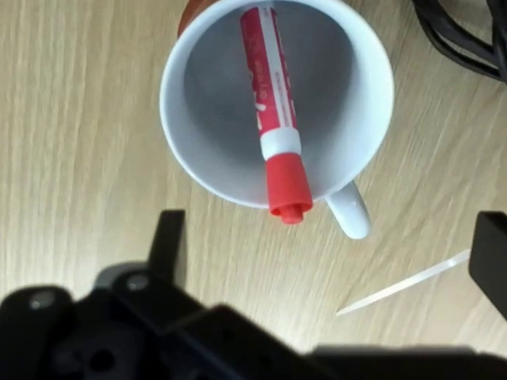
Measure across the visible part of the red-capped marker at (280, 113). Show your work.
Real size ≈ 1.6 cm
Edge pixels: (258, 118), (294, 111)
Apparent size = √((294 − 258)² + (118 − 111)²) = 37 px
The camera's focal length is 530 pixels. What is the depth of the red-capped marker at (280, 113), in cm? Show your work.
Distance = focal length × real size ÷ apparent size = 530 × 1.6 ÷ 37 = 22.9 cm
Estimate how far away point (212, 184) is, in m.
0.22
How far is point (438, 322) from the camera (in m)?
0.39
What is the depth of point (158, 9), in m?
0.28
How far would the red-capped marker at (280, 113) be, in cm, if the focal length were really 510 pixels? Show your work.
Distance = focal length × real size ÷ apparent size = 510 × 1.6 ÷ 37 = 22.1 cm
